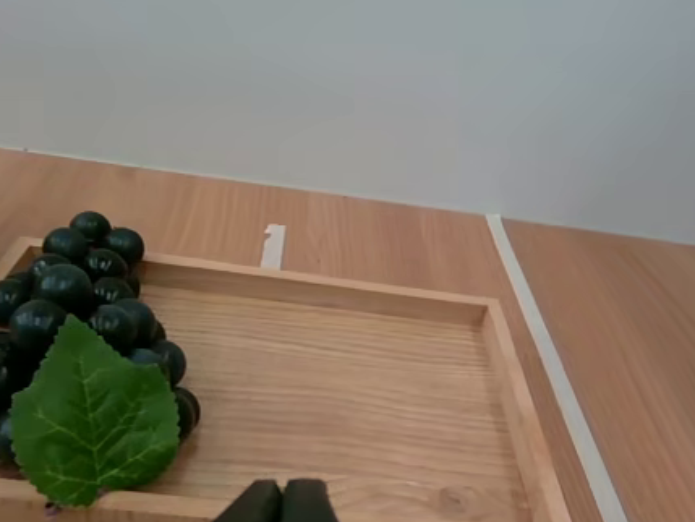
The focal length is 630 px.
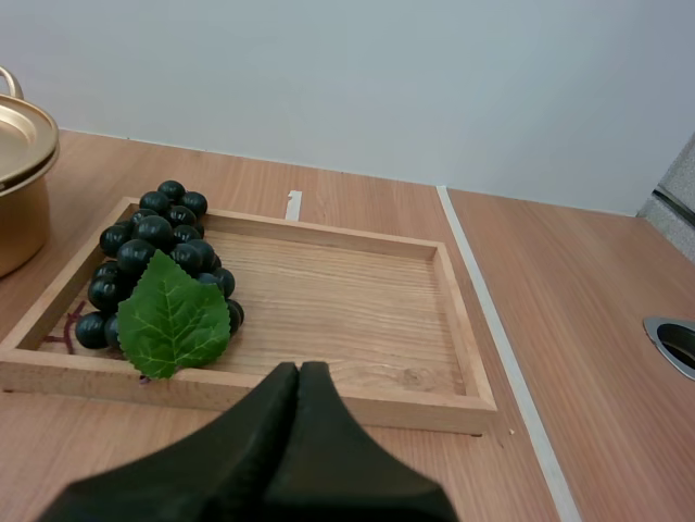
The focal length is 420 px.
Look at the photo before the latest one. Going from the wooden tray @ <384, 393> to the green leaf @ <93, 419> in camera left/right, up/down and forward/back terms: 101 mm left, 0 mm down and 94 mm back.
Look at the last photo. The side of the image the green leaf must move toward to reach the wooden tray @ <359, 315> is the right.
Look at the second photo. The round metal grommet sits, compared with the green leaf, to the right in the photo.
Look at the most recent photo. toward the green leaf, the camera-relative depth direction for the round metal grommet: closer
